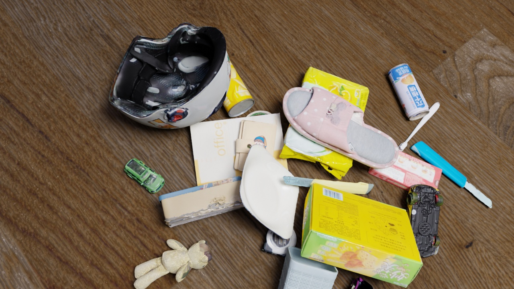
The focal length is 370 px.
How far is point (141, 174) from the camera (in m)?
0.77
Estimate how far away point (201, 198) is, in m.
0.72
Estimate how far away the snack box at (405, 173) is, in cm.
84.6
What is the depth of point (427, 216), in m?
0.78
